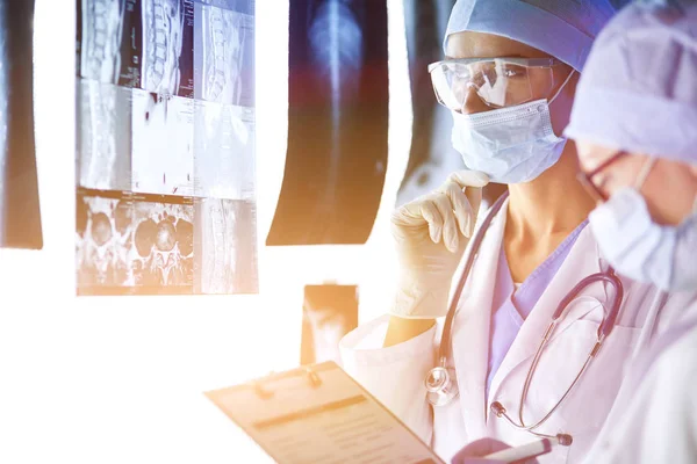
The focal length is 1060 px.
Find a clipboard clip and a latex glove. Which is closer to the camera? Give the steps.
Clipboard clip: pixel (299, 371), depth ~ 113.5 cm
Latex glove: pixel (433, 244), depth ~ 134.7 cm
Compare the depths: 113.5 < 134.7
Closer: clipboard clip
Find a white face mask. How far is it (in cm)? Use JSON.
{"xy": [509, 140], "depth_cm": 125.2}
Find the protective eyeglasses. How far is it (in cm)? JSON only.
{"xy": [493, 80], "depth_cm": 124.7}
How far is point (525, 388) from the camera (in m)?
1.202
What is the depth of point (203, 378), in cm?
126.5
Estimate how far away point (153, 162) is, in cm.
121.6
